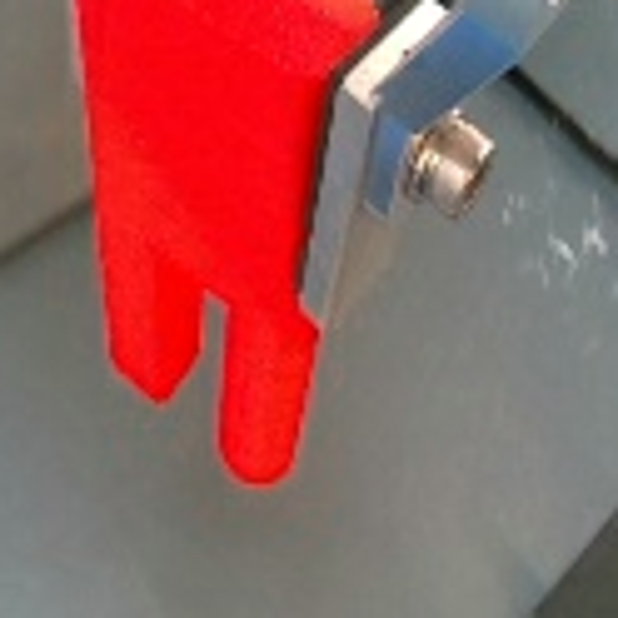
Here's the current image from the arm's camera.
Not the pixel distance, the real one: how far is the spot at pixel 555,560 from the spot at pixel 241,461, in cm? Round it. 15 cm
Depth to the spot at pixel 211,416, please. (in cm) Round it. 30 cm
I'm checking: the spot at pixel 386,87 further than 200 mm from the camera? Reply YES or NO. NO
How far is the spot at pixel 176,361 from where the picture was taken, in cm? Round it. 19 cm
